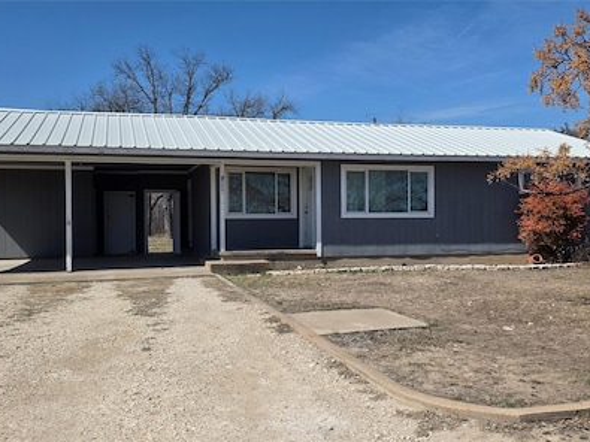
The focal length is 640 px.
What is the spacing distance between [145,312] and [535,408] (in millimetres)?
5889

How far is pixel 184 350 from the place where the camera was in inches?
258

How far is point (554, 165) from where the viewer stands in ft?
26.5

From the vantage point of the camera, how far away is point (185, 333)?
24.2 feet

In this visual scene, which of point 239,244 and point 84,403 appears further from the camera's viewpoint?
point 239,244

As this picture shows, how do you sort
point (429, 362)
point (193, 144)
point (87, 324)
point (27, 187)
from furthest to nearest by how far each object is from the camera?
1. point (27, 187)
2. point (193, 144)
3. point (87, 324)
4. point (429, 362)

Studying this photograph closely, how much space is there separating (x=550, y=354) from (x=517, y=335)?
0.97m

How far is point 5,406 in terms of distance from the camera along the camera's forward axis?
15.6 feet

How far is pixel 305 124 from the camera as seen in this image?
61.7 feet

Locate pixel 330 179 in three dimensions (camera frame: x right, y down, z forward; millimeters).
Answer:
(844, -961, 14863)

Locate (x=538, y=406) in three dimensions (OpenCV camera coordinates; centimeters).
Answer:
(169, 129, 436)

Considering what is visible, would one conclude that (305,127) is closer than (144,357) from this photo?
No

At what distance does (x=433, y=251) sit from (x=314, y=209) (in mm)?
3091

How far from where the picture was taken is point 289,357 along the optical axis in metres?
6.10

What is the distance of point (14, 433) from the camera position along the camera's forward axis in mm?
4182

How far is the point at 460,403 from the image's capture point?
4443mm

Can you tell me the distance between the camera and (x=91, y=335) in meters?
7.37

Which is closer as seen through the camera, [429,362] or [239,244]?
[429,362]

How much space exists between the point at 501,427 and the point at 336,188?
1098cm

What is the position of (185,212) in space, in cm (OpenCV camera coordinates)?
(-350, -26, 2059)

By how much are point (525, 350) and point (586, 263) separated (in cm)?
1075

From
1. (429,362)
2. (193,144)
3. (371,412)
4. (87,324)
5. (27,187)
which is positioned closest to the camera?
(371,412)

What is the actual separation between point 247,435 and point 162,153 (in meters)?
10.0
